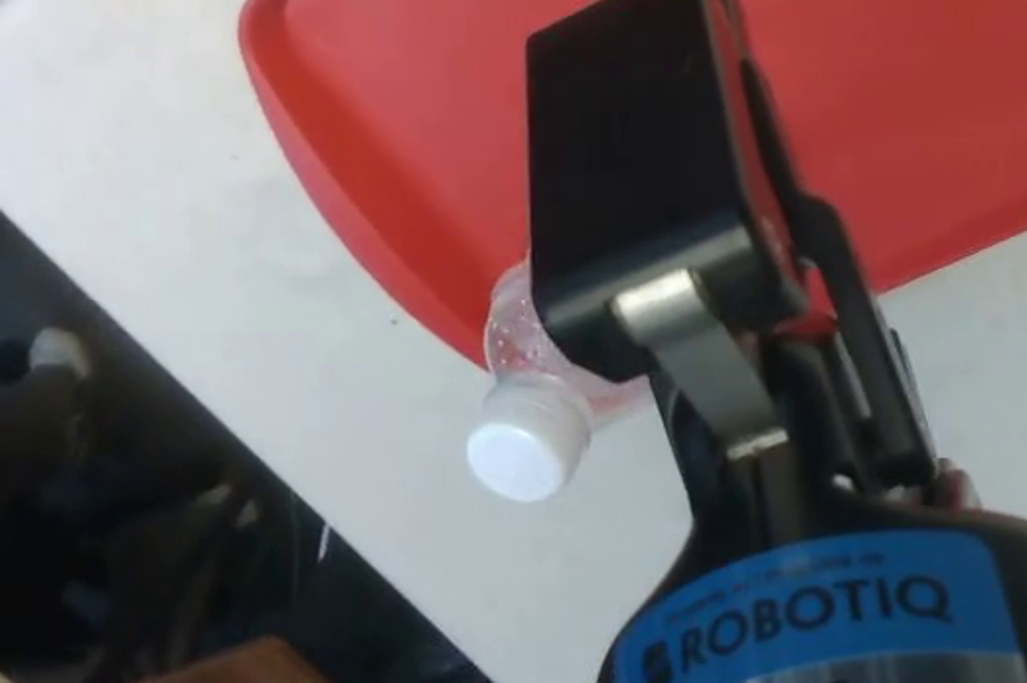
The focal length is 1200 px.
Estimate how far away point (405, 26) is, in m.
0.53
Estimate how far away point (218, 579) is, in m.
1.81
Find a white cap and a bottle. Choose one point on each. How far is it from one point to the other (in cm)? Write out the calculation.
White cap: at (528, 441), depth: about 33.3 cm
Bottle: at (546, 405), depth: about 33.8 cm
Difference in the image plane: about 1.1 cm
Depth difference = 33.8 - 33.3 = 0.5 cm
Distance = sqrt(difference in the image plane^2 + depth difference^2) = sqrt(1.1^2 + 0.5^2) = 1.2 cm
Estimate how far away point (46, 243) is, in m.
0.67
